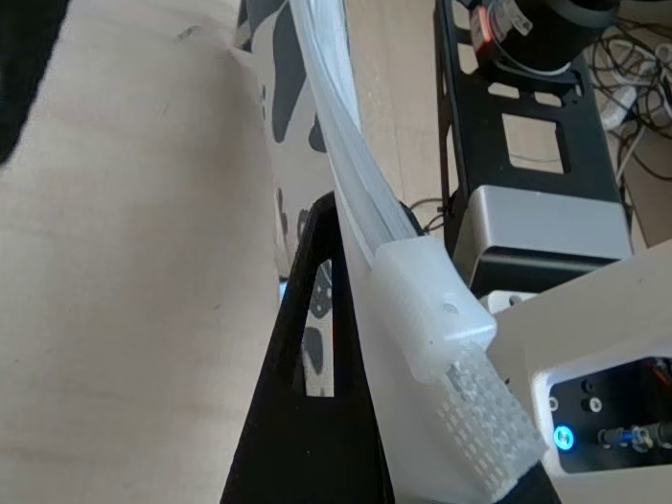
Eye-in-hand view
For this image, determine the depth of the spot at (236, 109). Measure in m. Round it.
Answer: I'd say 0.24 m.
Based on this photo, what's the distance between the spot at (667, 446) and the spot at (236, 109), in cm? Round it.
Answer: approx 39 cm
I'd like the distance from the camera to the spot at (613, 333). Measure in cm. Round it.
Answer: Maybe 34 cm.
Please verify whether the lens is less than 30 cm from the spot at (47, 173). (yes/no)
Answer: Yes
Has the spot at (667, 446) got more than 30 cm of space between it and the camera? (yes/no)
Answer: Yes
